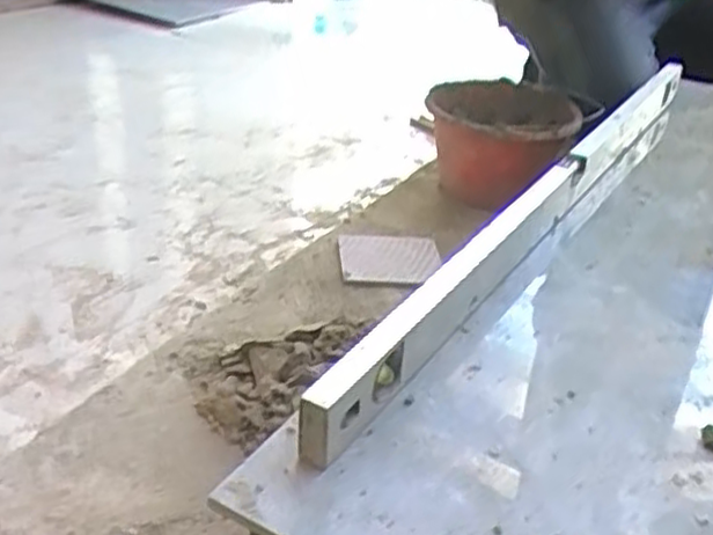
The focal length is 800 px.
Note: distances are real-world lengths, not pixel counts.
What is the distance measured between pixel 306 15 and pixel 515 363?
2.299 m

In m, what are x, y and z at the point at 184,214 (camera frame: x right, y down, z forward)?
(-0.333, -0.102, 1.542)

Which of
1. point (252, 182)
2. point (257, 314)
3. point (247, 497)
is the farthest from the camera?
point (252, 182)

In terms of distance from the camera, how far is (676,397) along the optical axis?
1.939 feet

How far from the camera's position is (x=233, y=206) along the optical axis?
161.0cm

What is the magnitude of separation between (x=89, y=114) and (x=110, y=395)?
1.312 meters

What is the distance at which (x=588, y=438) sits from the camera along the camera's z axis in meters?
0.547

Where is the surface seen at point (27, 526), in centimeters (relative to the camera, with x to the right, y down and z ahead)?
(-29.6, 23.2, 70.7)

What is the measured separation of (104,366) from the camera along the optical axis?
1184 millimetres

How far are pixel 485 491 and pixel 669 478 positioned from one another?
120 mm

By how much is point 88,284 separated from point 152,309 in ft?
0.455

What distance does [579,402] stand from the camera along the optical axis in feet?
1.901

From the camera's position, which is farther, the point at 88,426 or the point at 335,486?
the point at 88,426

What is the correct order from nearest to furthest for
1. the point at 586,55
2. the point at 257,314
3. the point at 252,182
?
the point at 257,314 → the point at 586,55 → the point at 252,182

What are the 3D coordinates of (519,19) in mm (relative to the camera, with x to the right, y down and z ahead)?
(289, -442, 1453)

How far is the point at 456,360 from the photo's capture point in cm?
62.6

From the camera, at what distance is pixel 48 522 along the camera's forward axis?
713 mm

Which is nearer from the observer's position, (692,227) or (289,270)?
(692,227)

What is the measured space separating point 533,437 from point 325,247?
65.0cm

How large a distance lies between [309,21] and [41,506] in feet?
7.509

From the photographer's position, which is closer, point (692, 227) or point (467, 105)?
point (692, 227)

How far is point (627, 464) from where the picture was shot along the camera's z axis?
52.8cm

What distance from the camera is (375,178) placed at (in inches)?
73.15
